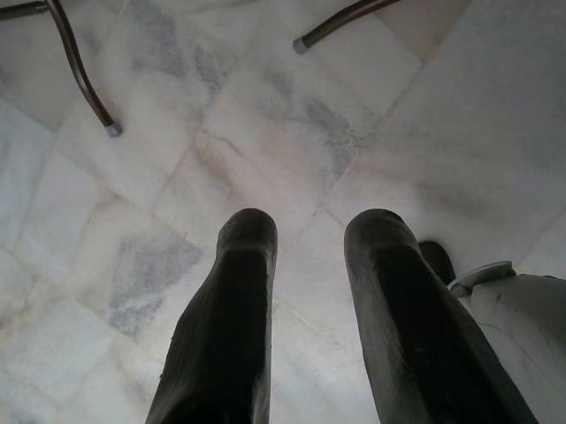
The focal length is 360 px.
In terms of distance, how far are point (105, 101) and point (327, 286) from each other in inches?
21.77

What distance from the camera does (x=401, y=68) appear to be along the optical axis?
1.965 feet

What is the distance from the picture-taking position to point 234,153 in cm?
65.6

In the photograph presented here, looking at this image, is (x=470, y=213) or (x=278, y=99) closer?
(x=470, y=213)

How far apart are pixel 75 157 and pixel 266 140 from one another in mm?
395

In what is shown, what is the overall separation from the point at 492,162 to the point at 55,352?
2.998 feet

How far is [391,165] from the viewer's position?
1.983 ft

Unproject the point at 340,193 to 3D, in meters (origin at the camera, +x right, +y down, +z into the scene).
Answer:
(0.097, -0.033, 0.622)

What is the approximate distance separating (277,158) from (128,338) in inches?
18.26

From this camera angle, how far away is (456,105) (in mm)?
583

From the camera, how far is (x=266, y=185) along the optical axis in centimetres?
64.6

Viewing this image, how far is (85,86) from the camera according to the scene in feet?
2.045

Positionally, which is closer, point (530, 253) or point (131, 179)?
point (530, 253)

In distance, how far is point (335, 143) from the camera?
62.1 centimetres

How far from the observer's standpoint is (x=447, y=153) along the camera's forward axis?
58.7cm

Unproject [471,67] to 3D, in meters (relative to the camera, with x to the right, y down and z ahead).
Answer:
(0.302, -0.233, 0.579)

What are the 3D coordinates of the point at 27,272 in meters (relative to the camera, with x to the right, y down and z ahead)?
(-0.541, 0.126, 0.768)

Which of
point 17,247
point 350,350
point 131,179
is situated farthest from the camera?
point 17,247

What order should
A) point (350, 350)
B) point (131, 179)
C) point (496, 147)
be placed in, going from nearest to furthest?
point (496, 147) < point (350, 350) < point (131, 179)

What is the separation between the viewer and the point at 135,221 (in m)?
0.703

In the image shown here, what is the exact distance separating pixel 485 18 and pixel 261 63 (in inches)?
14.61

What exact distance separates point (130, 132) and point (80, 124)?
11.7 cm

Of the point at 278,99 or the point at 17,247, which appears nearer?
the point at 278,99
